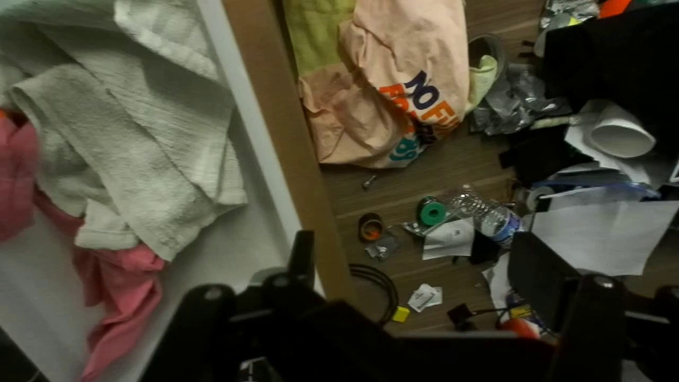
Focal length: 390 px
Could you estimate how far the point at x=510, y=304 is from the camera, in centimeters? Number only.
90.3
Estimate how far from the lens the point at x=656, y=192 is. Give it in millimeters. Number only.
717
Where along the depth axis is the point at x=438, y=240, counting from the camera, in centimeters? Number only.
77.3
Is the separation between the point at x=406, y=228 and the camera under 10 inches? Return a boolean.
False
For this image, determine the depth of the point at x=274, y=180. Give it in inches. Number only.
12.2
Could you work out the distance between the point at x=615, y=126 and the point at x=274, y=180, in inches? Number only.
23.7
